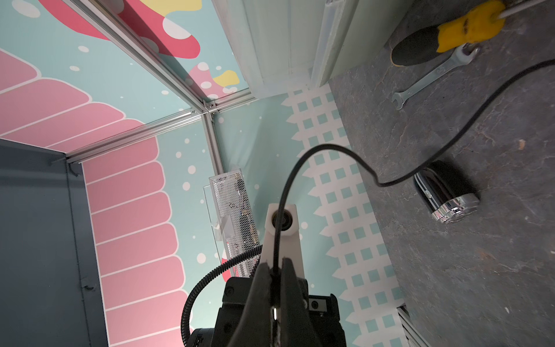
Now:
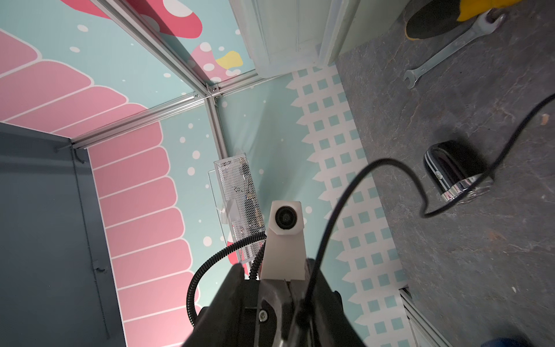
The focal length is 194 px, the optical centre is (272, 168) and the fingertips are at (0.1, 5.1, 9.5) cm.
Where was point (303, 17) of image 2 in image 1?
[295, 43]
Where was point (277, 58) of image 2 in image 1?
[271, 80]
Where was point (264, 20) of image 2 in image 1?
[257, 46]
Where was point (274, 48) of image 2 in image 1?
[268, 71]
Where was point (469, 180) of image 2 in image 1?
[457, 200]
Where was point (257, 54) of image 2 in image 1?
[251, 77]
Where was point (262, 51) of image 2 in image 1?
[256, 73]
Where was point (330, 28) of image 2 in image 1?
[320, 54]
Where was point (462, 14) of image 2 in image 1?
[441, 46]
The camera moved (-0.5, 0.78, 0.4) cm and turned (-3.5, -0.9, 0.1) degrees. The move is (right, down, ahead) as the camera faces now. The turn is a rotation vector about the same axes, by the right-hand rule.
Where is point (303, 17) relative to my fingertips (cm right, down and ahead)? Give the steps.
Match in image 1: (295, 43)
Lens distortion: small
Without the rotation = (295, 43) rotated by (3.5, 0.9, -0.1) degrees = (299, 25)
Disparity in y = 25 - 17 = 8 px, too small to triangulate
Depth by eye ~ 22.8 cm
Right of the camera ~ 3.6 cm
Down from the camera ~ -16.5 cm
Offset = (right, down, depth) - fingertips = (3.6, -16.5, 22.8) - (0.1, 5.1, 9.5) = (3.5, -21.6, 13.3) cm
Between the fingers? no
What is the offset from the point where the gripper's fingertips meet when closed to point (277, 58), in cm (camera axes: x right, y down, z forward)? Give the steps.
Match in image 1: (271, 80)
Lens distortion: small
Without the rotation = (271, 80) rotated by (3.5, 0.9, -0.1) degrees = (274, 65)
Disparity in y = 65 - 58 = 7 px, too small to triangulate
Depth by eye ~ 27.2 cm
Right of the camera ~ 0.7 cm
Down from the camera ~ -14.4 cm
Offset = (right, down, depth) - fingertips = (0.7, -14.4, 27.2) - (0.1, 5.1, 9.5) = (0.6, -19.5, 17.7) cm
Between the fingers? no
